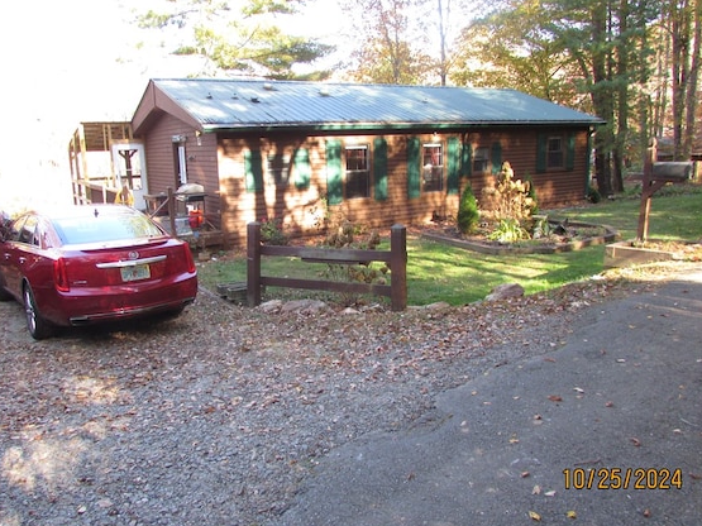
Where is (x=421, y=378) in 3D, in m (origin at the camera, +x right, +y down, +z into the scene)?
(0.61, 0.99, 4.92)

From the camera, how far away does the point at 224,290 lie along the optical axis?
8.63m

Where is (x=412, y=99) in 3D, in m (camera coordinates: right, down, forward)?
(2.06, -5.45, 19.05)

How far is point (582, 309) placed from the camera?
21.3 feet

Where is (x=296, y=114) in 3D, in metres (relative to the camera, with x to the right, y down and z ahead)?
(-1.43, -3.90, 14.91)

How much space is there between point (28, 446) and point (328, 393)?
2.23m

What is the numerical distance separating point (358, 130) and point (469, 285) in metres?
7.62

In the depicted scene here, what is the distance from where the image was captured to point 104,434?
4.11 m

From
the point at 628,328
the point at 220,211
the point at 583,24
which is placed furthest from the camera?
the point at 583,24

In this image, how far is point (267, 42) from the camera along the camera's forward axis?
2763 centimetres

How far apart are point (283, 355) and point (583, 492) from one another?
329 cm

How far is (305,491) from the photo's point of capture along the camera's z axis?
329 centimetres

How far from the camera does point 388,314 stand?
23.1 ft

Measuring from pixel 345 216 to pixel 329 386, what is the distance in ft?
37.3

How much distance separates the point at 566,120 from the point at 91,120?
54.3 ft

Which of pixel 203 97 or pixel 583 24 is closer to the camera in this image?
pixel 203 97

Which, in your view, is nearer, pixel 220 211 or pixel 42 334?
pixel 42 334

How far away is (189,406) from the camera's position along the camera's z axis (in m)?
4.58

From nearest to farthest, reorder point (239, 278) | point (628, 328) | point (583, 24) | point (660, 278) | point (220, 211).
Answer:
point (628, 328), point (660, 278), point (239, 278), point (220, 211), point (583, 24)

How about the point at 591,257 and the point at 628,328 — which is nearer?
the point at 628,328

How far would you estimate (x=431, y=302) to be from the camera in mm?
8246

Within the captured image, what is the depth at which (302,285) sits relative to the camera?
7678 millimetres

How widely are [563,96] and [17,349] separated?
88.3ft
